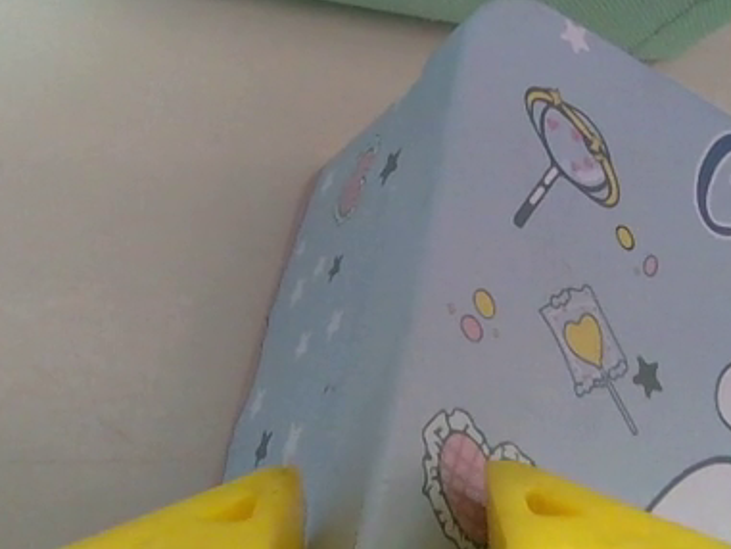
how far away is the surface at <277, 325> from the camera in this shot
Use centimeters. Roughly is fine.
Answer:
16 cm
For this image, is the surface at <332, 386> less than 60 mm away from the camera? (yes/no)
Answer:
no
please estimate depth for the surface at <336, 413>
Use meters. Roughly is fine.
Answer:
0.10 m
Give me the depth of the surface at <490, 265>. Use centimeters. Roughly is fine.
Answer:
10 cm
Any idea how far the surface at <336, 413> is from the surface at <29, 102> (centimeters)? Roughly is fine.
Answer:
10 cm
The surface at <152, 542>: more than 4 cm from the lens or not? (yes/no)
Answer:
yes
